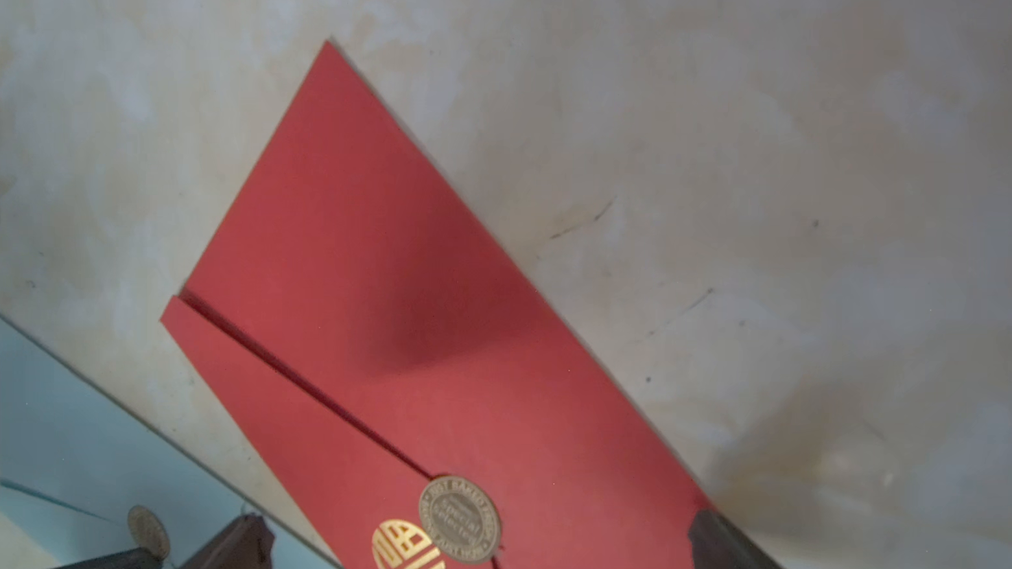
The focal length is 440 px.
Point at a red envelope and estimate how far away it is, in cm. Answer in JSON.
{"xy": [392, 363], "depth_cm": 12.2}
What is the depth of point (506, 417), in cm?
11.3
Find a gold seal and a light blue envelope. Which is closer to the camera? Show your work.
Gold seal: pixel (461, 523), depth ≈ 12.5 cm
Light blue envelope: pixel (85, 464), depth ≈ 19.2 cm
Depths: 12.5 < 19.2
Closer to the camera: gold seal
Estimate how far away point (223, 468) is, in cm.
15.9
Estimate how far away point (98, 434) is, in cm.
18.3
